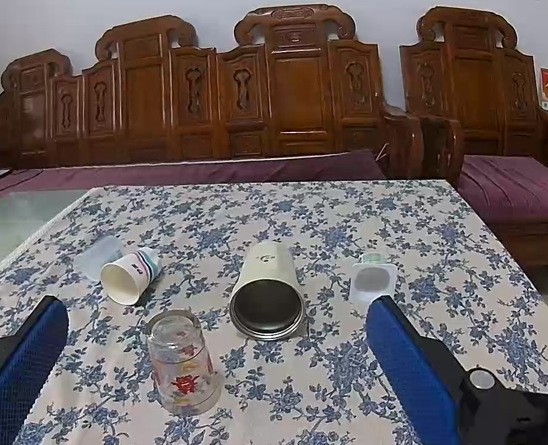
The distance from the camera to pixel <490, 41> is 4.3 feet.
Measured from the camera, pixel <101, 384> is 1.2 feet away.
Looking at pixel <266, 333> and pixel <385, 113>, what sits nearer the lens is pixel <266, 333>.
From the lens, pixel <84, 183> is about 4.6 feet away.
In this image, the depth of pixel <398, 84> is roughly 4.9 feet.
The distance from the camera to pixel <99, 75> is 5.2 feet.
Going straight from pixel <490, 41> to pixel <385, 113> covers 2.3 feet.
